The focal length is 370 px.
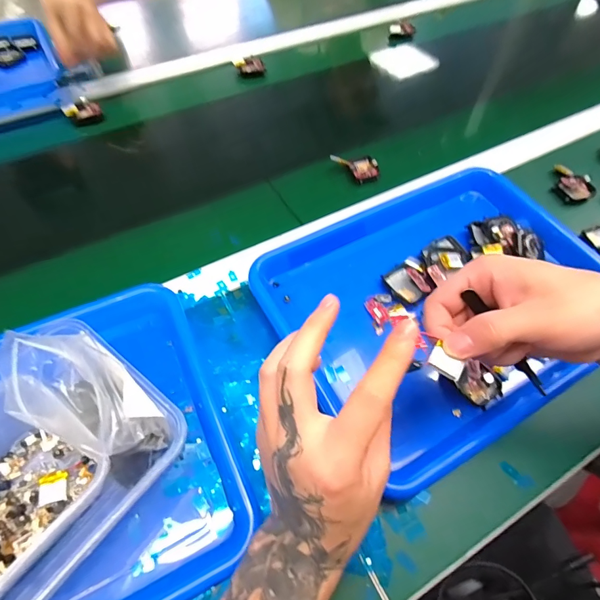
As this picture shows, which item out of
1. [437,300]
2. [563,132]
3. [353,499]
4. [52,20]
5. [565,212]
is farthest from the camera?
[563,132]

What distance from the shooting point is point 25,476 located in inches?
11.19

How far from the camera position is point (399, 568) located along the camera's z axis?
0.27 meters

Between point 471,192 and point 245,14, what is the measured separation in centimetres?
243.7

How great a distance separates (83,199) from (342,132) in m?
0.79

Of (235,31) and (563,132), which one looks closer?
(563,132)

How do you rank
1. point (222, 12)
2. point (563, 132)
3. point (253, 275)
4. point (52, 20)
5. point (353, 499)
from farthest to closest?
point (222, 12), point (563, 132), point (52, 20), point (253, 275), point (353, 499)

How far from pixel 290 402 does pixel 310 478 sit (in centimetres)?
3.9

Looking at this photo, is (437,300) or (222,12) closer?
(437,300)

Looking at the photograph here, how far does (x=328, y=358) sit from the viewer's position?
0.35 meters

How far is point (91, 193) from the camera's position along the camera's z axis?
1057 mm

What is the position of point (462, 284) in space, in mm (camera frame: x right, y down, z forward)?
(105, -10, 240)

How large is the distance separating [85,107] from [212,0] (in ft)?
7.06

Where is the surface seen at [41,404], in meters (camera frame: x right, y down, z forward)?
(-0.174, 0.071, 0.250)

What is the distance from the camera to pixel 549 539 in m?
0.42

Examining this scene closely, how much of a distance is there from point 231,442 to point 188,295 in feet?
0.54

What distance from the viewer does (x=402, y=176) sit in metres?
1.44

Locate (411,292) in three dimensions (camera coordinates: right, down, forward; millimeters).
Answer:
(114, -8, 378)

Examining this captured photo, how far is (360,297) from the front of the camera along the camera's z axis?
1.245 feet

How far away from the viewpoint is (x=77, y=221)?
3.503ft

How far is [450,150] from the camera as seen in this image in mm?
1390

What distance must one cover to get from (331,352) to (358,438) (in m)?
0.17

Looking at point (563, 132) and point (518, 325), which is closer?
point (518, 325)
